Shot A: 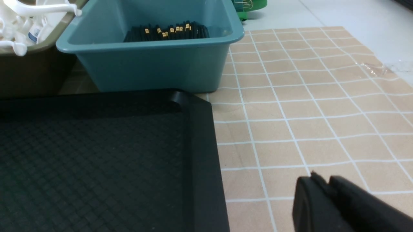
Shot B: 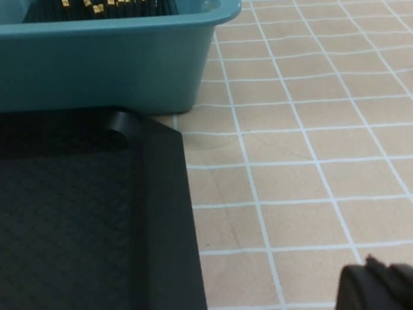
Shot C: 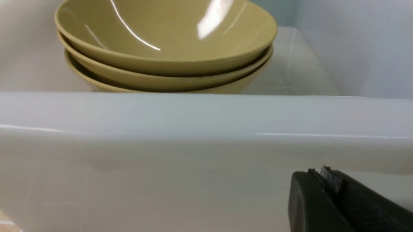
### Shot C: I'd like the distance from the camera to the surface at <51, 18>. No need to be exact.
0.29 m

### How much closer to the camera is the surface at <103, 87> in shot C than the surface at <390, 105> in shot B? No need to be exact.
0.18 m

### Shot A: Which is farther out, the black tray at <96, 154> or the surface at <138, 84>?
the surface at <138, 84>

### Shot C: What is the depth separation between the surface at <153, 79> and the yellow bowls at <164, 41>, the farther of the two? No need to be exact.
0.16 m

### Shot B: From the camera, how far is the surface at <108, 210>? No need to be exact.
0.33 m

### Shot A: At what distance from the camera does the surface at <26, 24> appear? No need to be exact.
0.41 m

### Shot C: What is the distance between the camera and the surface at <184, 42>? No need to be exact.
0.39 m

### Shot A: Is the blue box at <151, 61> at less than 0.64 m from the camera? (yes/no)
yes

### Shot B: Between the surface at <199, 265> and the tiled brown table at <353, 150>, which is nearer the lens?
the surface at <199, 265>

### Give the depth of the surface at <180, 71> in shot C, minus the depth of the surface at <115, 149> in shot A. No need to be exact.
-0.09 m

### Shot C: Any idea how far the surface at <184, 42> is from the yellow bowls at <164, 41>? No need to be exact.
0.03 m

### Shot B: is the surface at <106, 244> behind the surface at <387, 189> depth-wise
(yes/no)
no

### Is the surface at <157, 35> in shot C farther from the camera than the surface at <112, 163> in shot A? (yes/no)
yes

